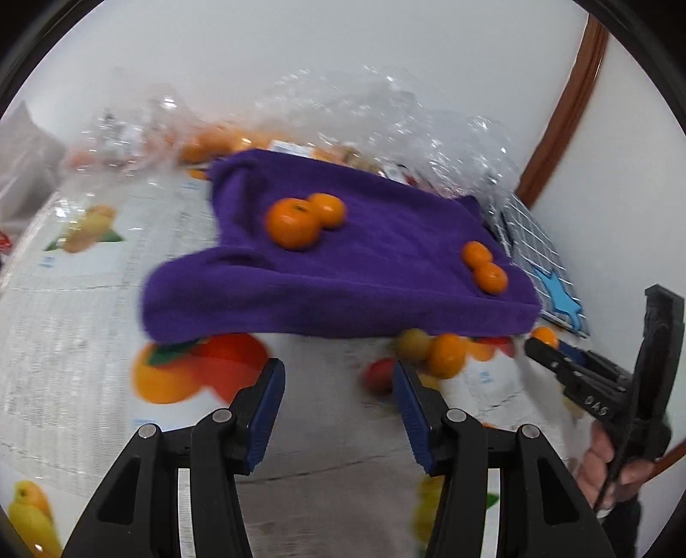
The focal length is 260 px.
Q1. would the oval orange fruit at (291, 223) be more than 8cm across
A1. No

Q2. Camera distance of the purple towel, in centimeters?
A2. 23.5cm

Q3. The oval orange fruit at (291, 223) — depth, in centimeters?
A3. 18.7cm

